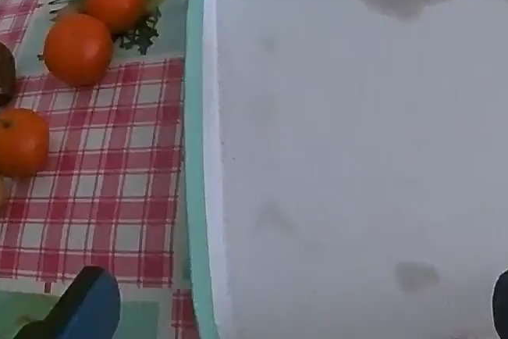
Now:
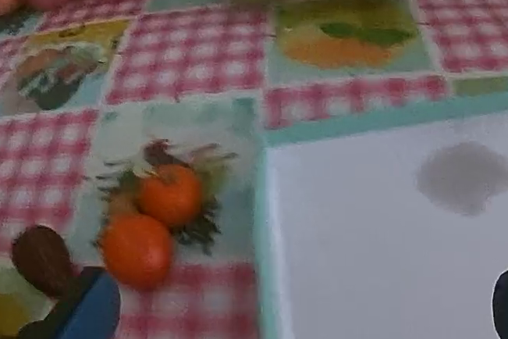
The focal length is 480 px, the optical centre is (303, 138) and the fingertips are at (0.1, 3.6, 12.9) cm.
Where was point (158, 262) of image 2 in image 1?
[95, 53]
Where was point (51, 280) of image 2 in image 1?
out of view
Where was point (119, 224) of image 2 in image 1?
[63, 26]
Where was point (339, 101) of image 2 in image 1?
out of view
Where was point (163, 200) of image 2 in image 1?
[105, 2]
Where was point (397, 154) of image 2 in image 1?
out of view
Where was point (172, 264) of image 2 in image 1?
[110, 63]
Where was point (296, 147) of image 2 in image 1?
out of view
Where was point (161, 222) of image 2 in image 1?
[101, 20]
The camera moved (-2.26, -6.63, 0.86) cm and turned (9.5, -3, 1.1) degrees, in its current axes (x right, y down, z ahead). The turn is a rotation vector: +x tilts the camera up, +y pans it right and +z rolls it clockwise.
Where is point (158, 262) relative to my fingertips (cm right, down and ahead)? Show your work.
Match in image 1: (95, 53)
Lens distortion: too large to triangulate
Depth by eye ≈ 23.3 cm
Right of the camera ≈ -7.4 cm
Down from the camera ≈ 6.3 cm
From the fingertips = (right, down, depth) - fingertips = (-7.4, 6.3, 23.3) - (0.1, 3.6, 12.9) = (-7.5, 2.7, 10.4) cm
Between the fingers? no
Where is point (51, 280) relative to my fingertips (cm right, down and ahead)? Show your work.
Match in image 1: out of view, so can't triangulate
Depth by eye ≈ 23.3 cm
Right of the camera ≈ -14.0 cm
Down from the camera ≈ 7.9 cm
From the fingertips = (right, down, depth) - fingertips = (-14.0, 7.9, 23.3) - (0.1, 3.6, 12.9) = (-14.1, 4.3, 10.4) cm
Between the fingers? no
